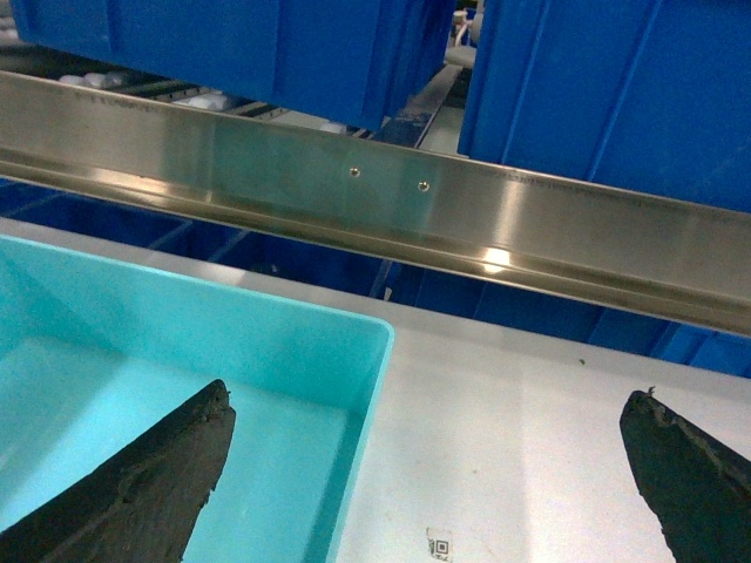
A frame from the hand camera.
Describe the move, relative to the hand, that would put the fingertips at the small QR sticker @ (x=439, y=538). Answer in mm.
24 mm right, 230 mm down, 114 mm forward

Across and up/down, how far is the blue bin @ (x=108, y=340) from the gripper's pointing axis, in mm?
242 mm left, 163 mm down

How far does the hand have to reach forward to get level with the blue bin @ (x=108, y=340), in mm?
239 mm

